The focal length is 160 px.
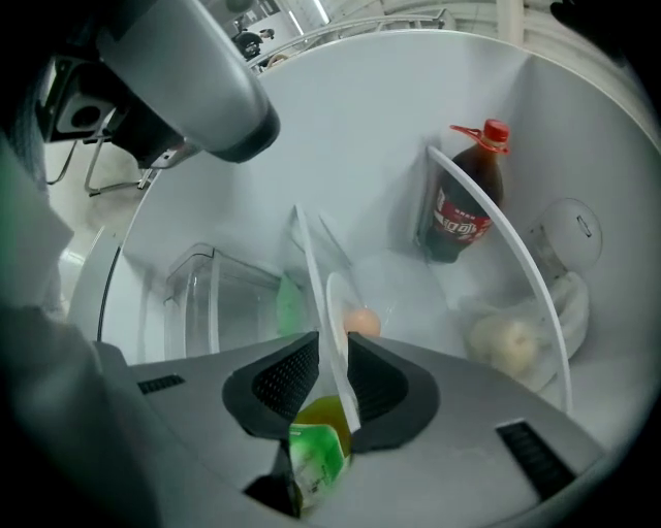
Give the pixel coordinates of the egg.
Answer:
(362, 323)

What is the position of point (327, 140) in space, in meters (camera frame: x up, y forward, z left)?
(0.127, 0.140, 0.006)

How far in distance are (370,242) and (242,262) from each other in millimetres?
276

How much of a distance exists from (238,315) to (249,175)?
0.361 metres

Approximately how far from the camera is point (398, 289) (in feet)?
1.231

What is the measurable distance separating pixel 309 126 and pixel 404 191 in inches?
7.03

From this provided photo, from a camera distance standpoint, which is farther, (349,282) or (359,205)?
(349,282)

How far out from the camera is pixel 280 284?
1.197 feet

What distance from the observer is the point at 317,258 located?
1.135 feet

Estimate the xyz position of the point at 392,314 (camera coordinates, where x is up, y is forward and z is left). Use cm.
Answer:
(-13.0, 35.8, -14.7)

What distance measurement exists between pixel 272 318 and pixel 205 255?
0.905 feet

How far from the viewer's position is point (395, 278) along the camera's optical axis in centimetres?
38.7

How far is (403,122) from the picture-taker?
0.431 feet

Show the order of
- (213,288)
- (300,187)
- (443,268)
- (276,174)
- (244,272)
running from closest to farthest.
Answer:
1. (276,174)
2. (300,187)
3. (213,288)
4. (244,272)
5. (443,268)

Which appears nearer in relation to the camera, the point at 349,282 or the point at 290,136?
the point at 290,136

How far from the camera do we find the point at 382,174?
19.5 centimetres

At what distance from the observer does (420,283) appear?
35.9cm

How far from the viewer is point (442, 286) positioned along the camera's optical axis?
0.334 meters

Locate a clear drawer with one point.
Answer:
(208,300)
